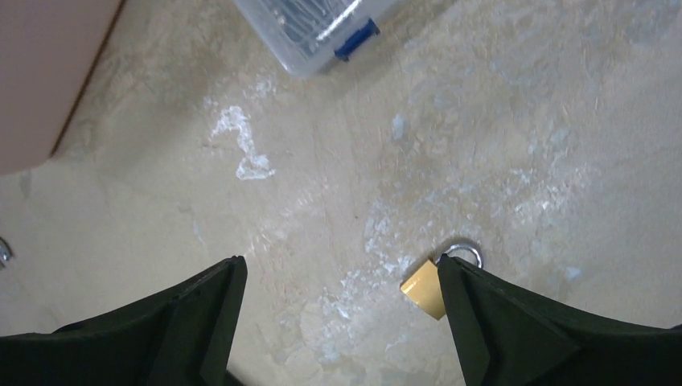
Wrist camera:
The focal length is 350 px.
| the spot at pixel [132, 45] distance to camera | 26.5 cm. |
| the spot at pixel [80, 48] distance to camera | 24.9 cm. |
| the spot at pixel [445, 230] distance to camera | 24.1 cm. |
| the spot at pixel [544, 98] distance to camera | 20.7 cm. |
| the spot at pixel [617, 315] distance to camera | 22.7 cm. |
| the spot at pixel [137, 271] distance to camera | 32.1 cm. |
